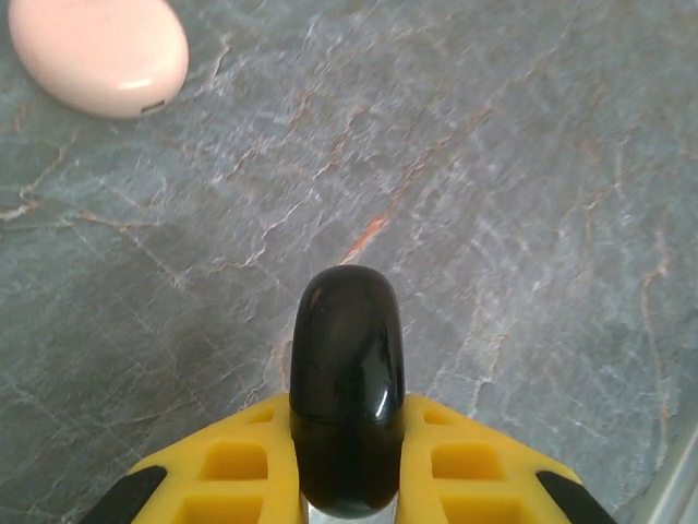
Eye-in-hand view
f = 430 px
**farther from camera: the black case located at (346, 360) or the point at (588, 152)? Tell me briefly.**
The point at (588, 152) is more distant.

**farther from camera: the point at (60, 163) or the point at (534, 334)? Tell me briefly.**
The point at (534, 334) is more distant.

**farther from camera: the point at (447, 295) or the point at (676, 493)? Tell me briefly.**
The point at (676, 493) is more distant.

**farther from camera: the point at (60, 354) or the point at (348, 283)? Tell me briefly.**
The point at (60, 354) is more distant.

**Q: distance between the black case located at (346, 360) and the point at (588, 152)? [cm] Tell me briefly.**
Approximately 28.1 cm.

**Estimate the true distance between the point at (447, 295) and the point at (60, 354). [cm] Tell me briefly.**
It comes to 14.7 cm.

